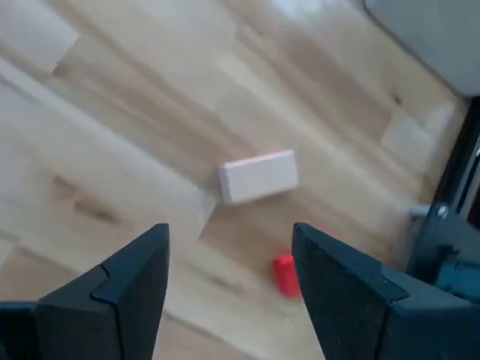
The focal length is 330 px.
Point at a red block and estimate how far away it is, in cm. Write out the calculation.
Location: (285, 274)
Opposite edges: (281, 255), (290, 297)
Span in pixels = √((290 - 281)² + (297 - 255)²) = 43 px
Physical span ≈ 3.4 cm
Depth = focal length · physical span / span in pixels = 330 · 3.4 / 43 = 26.1 cm
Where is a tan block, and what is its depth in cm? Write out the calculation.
Location: (258, 177)
Opposite edges: (254, 157), (263, 197)
Span in pixels = √((263 - 254)² + (197 - 157)²) = 41 px
Physical span ≈ 3.2 cm
Depth = focal length · physical span / span in pixels = 330 · 3.2 / 41 = 25.8 cm
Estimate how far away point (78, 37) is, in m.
0.219
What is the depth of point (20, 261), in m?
0.203
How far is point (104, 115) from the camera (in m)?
0.224
